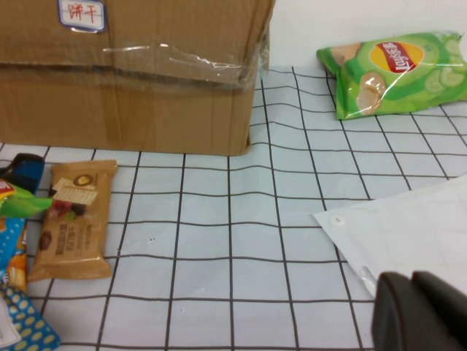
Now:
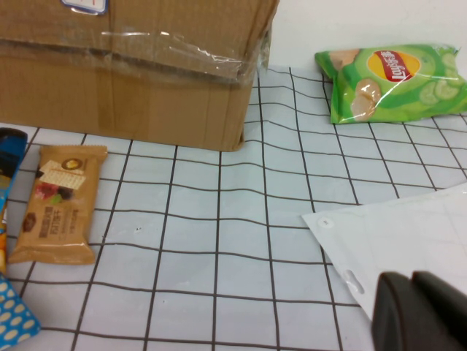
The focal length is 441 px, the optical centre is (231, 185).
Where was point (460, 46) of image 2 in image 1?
[463, 31]
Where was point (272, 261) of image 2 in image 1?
[286, 262]
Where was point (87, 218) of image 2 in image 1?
[102, 232]
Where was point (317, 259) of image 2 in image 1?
[332, 258]
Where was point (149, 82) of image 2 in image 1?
[153, 94]
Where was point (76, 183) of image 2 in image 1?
[88, 198]
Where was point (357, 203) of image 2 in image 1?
[368, 198]
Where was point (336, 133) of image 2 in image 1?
[343, 129]
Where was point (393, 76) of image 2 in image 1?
[397, 67]
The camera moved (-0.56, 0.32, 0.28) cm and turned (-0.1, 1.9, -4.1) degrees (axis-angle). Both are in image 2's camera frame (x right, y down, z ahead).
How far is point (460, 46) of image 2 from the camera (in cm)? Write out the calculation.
Match in image 1: (463, 31)
Lens distortion: small
Without the rotation = (463, 31) rotated by (0.1, -1.9, 4.1) degrees = (455, 49)
Parallax in x = 455 - 460 = -5 px, too small to triangulate
Depth by eye ~ 61.0 cm
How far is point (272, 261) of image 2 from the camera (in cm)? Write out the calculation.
Match in image 1: (286, 262)
Lens distortion: small
Without the rotation = (286, 262) rotated by (0.1, -1.9, 4.1) degrees = (266, 264)
Parallax in x = 266 - 272 = -6 px, too small to triangulate
Depth by eye ~ 38.5 cm
